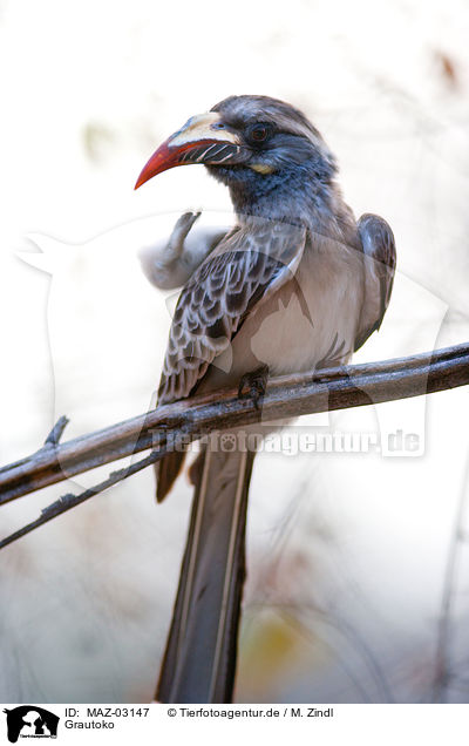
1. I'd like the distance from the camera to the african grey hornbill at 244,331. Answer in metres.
approximately 0.660 metres
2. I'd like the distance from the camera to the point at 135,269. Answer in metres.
approximately 0.653 metres
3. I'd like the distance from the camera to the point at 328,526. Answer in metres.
approximately 0.691 metres
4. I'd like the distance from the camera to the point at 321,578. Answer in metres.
approximately 0.692 metres
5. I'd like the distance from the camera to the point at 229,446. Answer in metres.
approximately 0.688 metres
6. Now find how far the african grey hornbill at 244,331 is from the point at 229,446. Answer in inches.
approximately 3.0 inches
